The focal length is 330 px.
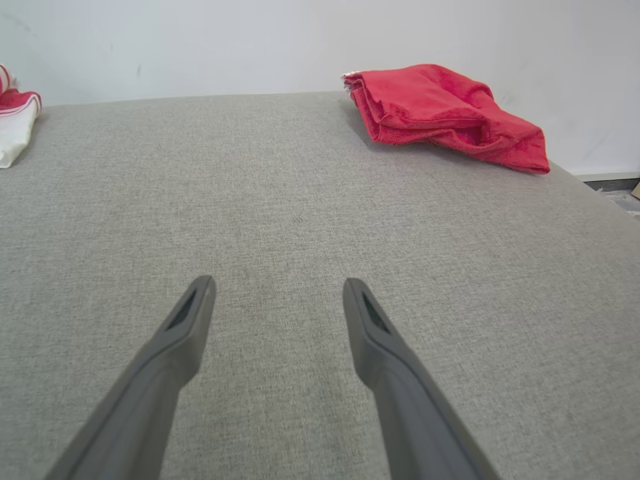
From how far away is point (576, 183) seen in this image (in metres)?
0.295

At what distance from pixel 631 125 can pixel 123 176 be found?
1.152 metres

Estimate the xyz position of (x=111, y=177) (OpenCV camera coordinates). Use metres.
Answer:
(-0.148, -0.045, 0.215)

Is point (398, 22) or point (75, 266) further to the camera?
point (398, 22)

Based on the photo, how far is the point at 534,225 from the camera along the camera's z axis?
0.235 metres

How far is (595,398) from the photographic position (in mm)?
155

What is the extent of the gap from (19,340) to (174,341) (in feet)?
0.393

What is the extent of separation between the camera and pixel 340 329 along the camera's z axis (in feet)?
0.522

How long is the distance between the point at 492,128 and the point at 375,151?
8.7 centimetres

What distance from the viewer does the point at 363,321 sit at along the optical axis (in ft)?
0.290

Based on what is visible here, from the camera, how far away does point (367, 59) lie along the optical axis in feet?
1.962

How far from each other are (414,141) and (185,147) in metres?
0.188

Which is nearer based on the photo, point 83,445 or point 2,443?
point 83,445

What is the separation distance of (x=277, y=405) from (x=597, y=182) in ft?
3.869

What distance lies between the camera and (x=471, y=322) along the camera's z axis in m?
0.173

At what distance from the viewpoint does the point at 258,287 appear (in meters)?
0.169

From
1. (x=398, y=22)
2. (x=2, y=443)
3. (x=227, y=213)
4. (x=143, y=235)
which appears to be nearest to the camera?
(x=2, y=443)

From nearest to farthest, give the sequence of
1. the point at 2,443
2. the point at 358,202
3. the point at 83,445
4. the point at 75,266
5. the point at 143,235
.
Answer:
the point at 83,445, the point at 2,443, the point at 75,266, the point at 143,235, the point at 358,202

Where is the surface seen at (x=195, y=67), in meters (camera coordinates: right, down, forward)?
(-0.211, -0.293, 0.529)

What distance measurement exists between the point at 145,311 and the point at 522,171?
0.307 metres

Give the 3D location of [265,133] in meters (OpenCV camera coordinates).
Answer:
(-0.050, -0.097, 0.292)

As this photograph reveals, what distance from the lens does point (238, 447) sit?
0.121 metres
